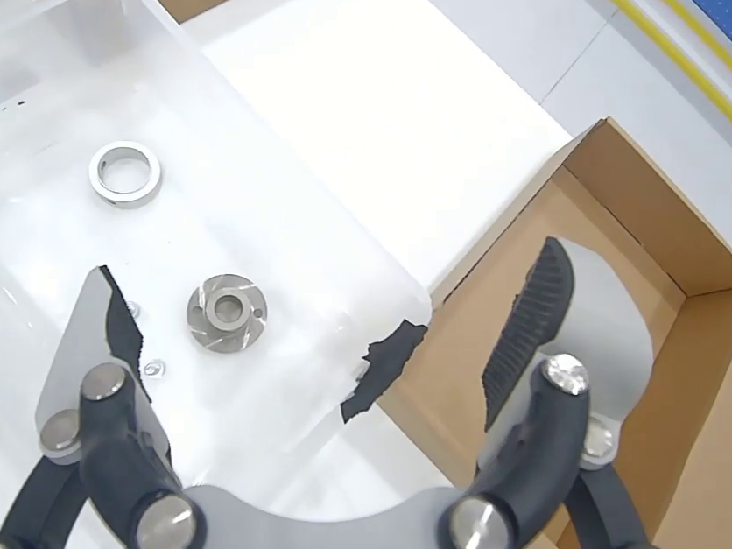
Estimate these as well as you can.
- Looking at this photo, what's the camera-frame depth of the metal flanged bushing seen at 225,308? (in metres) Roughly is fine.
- It's about 0.30 meters away.
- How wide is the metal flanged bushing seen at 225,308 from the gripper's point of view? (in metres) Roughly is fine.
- Around 0.05 meters, I'd say.
